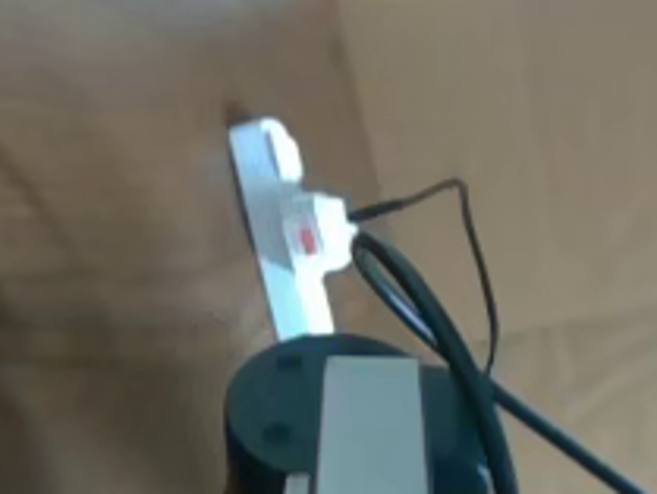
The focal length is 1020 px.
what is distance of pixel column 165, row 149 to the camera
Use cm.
58.4 centimeters
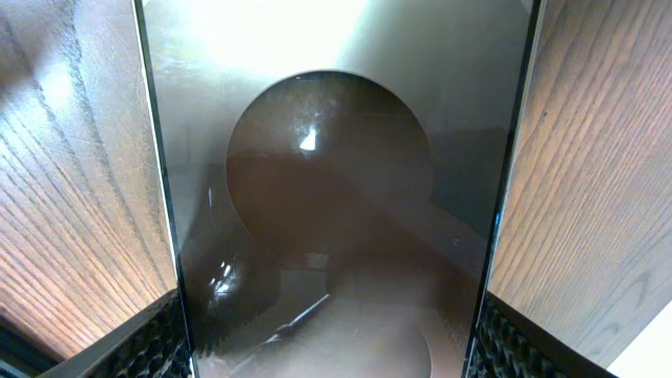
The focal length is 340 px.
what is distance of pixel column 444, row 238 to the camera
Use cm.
8.2 centimeters
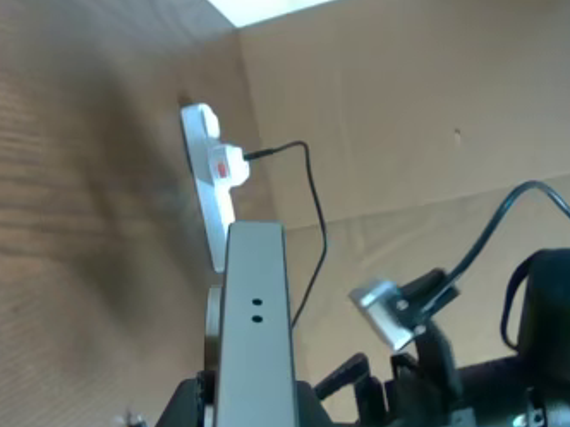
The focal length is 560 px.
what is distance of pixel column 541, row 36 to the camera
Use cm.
97.8 centimeters
